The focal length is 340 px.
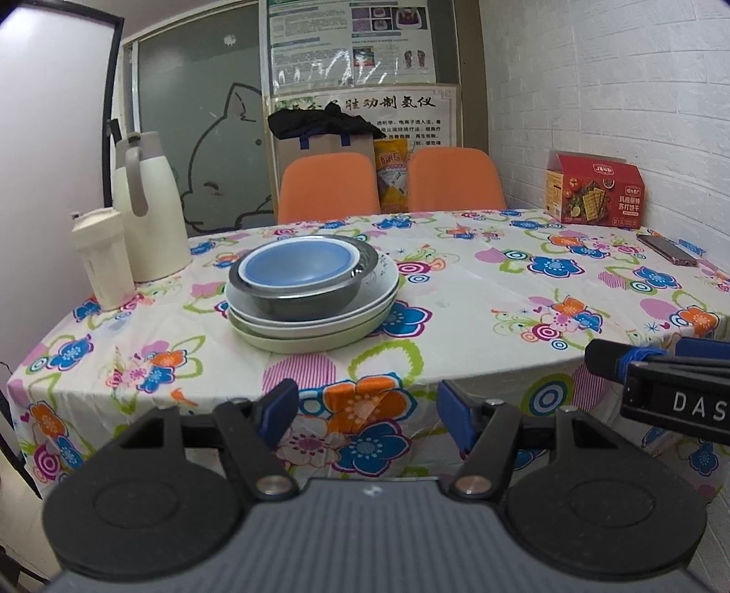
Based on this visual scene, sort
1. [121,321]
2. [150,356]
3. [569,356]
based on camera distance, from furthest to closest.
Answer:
[121,321] → [150,356] → [569,356]

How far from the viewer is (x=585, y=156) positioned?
62.1cm

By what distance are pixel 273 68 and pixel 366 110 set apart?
506 millimetres

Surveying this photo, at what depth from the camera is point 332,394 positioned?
245 millimetres

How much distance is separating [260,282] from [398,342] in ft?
0.426

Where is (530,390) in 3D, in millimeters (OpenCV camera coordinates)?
(131, 74, 262)

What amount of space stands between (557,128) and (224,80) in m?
1.520

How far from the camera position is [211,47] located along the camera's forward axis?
3.968 feet

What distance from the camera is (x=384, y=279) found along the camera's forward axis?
329 millimetres

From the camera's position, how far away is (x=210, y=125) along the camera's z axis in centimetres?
140.9

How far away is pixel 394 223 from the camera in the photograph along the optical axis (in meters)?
0.690

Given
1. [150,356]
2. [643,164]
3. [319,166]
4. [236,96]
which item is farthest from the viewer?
[236,96]

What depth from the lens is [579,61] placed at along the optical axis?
683 mm

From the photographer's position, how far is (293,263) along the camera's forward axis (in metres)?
0.346

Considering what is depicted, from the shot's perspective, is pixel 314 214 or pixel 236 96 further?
pixel 236 96

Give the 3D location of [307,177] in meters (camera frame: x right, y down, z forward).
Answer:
(-0.243, -0.441, 1.119)

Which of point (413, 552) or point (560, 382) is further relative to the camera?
point (560, 382)

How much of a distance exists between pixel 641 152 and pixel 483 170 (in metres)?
0.642

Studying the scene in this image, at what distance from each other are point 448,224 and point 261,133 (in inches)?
50.29

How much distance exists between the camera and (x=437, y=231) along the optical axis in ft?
2.011

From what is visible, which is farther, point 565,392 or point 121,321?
point 121,321

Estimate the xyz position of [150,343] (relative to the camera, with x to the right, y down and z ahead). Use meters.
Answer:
(-0.248, 0.044, 0.312)

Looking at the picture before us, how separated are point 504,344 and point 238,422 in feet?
0.816
